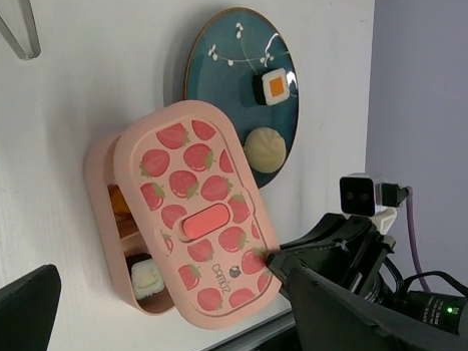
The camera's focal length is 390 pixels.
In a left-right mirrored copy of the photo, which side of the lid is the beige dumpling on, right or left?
left

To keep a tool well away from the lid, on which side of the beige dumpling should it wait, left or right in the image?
right

